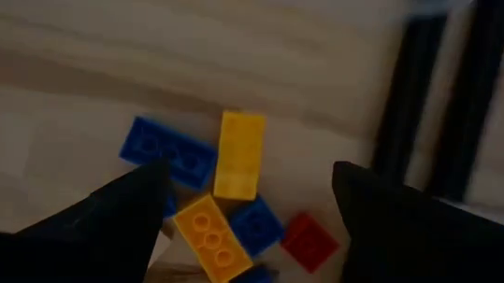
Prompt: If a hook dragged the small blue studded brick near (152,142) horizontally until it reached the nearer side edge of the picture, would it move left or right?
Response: left

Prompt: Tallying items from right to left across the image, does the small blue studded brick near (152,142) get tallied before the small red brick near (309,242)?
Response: no

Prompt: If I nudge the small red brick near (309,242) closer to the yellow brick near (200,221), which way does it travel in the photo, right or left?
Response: left

